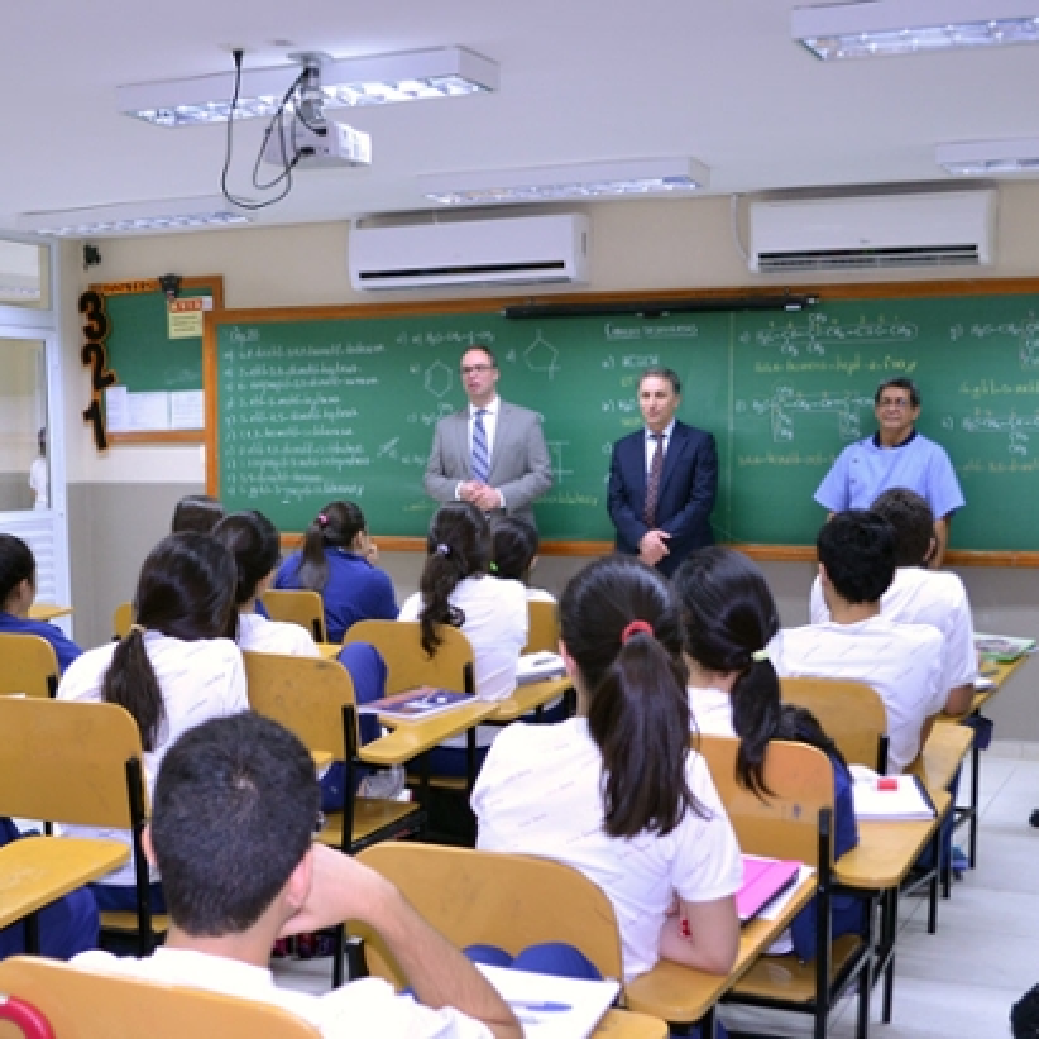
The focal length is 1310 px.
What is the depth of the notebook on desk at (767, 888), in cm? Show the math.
Edges: (744, 854), (744, 922)
Actual span ≈ 11.2 cm
Span in pixels = 922 − 854 = 68 px
Distance from the camera = focal length × actual span ÷ span in pixels = 1310 × 11.2 ÷ 68 = 215.8 cm
